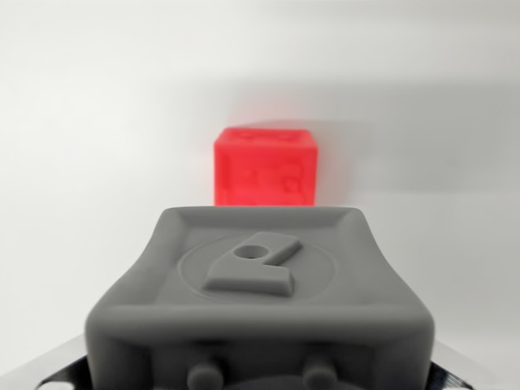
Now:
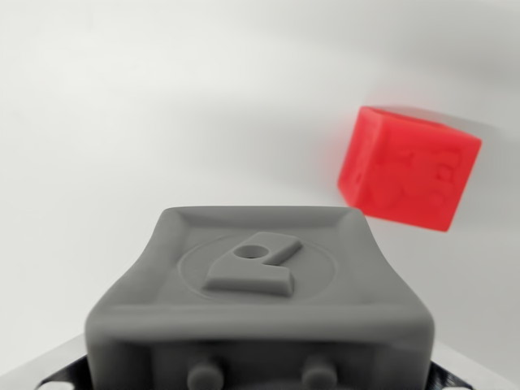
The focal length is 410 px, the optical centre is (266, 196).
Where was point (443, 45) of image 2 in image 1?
[288, 54]
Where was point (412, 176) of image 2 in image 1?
[262, 193]
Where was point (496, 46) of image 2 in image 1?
[341, 45]
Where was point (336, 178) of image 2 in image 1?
hidden
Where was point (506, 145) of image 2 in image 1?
[378, 138]
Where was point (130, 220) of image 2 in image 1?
[36, 275]
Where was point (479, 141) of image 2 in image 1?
[316, 149]
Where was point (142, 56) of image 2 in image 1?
[6, 120]
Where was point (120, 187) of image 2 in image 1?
[18, 245]
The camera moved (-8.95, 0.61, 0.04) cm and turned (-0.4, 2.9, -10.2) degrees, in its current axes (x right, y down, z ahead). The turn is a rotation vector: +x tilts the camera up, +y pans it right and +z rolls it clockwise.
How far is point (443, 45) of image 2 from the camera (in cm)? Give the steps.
In image 1: (288, 54)
Lens distortion: small
With the camera's turn undone = (288, 54) rotated by (0.4, -2.9, 10.2) degrees = (292, 56)
Disparity in x = 292 - 443 = -151 px
Pixels from centre = 292 - 266 = 26 px
Depth = (focal length · move right - pixels from centre · move ahead) / disparity = (410 · (-8.95) - 26 · 0.04) / (-151) = (-3669.5 - 1.04) / (-151) = -3670.54 / (-151) = 24.3 cm
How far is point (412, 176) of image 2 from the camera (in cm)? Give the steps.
In image 1: (262, 193)
Lens distortion: small
With the camera's turn undone = (262, 193) rotated by (0.4, -2.9, 10.2) degrees = (242, 188)
Disparity in x = 242 - 412 = -170 px
Pixels from centre = 242 - 266 = -24 px
Depth = (focal length · move right - pixels from centre · move ahead) / disparity = (410 · (-8.95) - (-24) · 0.04) / (-170) = (-3669.5 - (-0.96)) / (-170) = -3668.54 / (-170) = 21.6 cm
